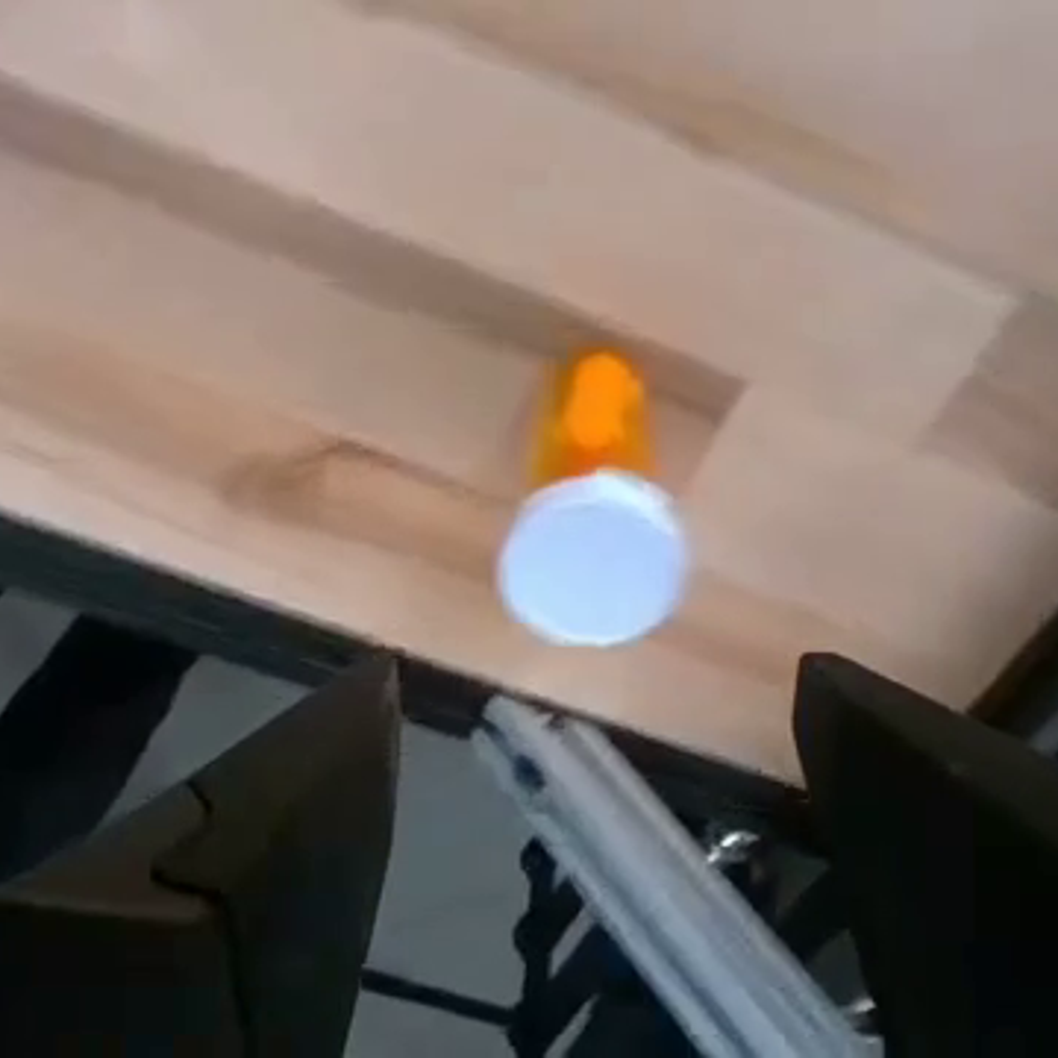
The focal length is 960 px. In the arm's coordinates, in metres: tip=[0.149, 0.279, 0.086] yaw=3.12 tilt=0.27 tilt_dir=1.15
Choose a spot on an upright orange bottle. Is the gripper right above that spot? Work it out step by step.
Upright orange bottle: at (589, 515)
Spot straight below the gripper: (621, 526)
Offset right in the picture ≈ -0.005 m
Offset up in the picture ≈ 0.001 m
Picture right, in the arm's axes = (cos(yaw), sin(yaw)) = (cos(3.12), sin(3.12)) = (-1.000, 0.022)
Picture up, in the arm's axes = (-sin(yaw), cos(yaw)) = (-0.022, -1.000)
Move = offset right × picture right + offset up × picture up = -0.005 × (-1.000, 0.022) + 0.001 × (-0.022, -1.000) = (0.005, -0.001) m
Goal = tip + move = (0.149, 0.279) + (0.005, -0.001) = (0.154, 0.278) m
Length of the move = √(0.005² + (-0.001)²) = 0.005 m
Lined up (within 0.02 m)? 0.005 < 0.02, so yes
